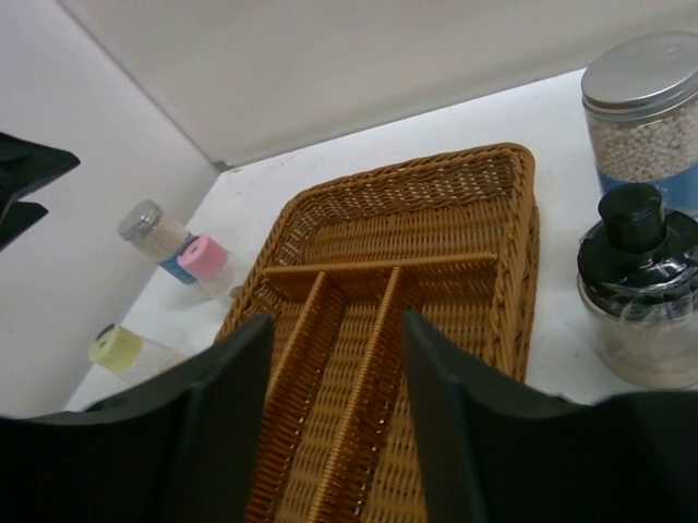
Is the bottle at (136, 359) at a distance of less than 96 centimetres from the tips of the gripper fingers? Return a boolean.
True
gap between jaw tips and the brown wicker divided tray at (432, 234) (centimetres)? A rough figure will do.
About 30 centimetres.
